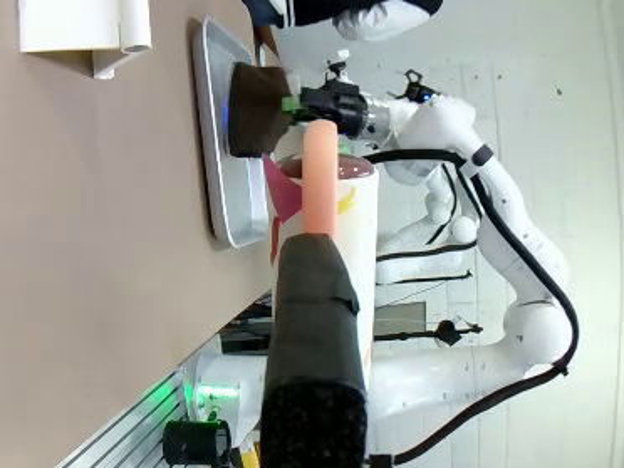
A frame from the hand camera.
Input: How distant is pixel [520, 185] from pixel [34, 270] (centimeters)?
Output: 397.1 centimeters
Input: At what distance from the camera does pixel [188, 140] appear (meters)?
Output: 0.837 meters
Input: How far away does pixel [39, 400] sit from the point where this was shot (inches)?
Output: 16.8 inches
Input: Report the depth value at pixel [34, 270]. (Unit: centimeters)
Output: 44.2 centimeters
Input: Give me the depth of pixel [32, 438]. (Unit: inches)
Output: 16.1 inches
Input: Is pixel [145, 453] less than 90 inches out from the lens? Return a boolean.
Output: True
